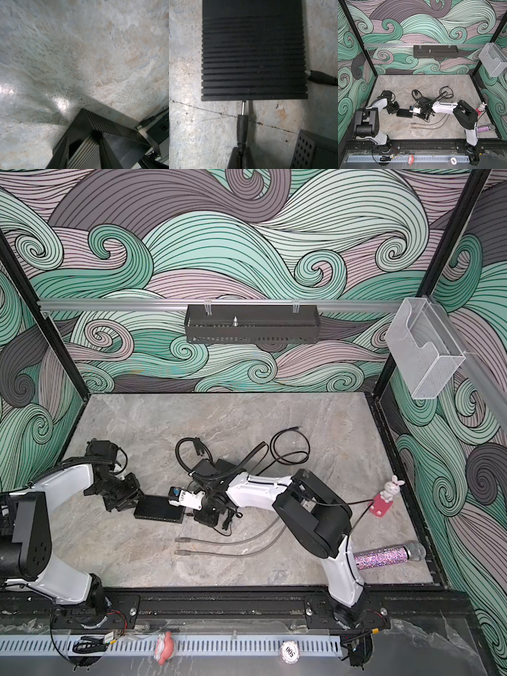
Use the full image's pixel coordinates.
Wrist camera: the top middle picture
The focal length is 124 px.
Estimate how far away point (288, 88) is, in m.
0.08
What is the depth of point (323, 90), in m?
0.10
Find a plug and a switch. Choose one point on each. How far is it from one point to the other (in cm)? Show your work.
Plug: pixel (243, 125), depth ≈ 9.1 cm
Switch: pixel (254, 50), depth ≈ 8.2 cm
Offset across the image ≈ 4.9 cm
Depth offset = 9.1 - 8.2 = 0.9 cm
Distance = √(offset across the image² + depth offset²) = √(4.9² + 0.9²) = 5.0 cm
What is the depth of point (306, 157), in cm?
8.1
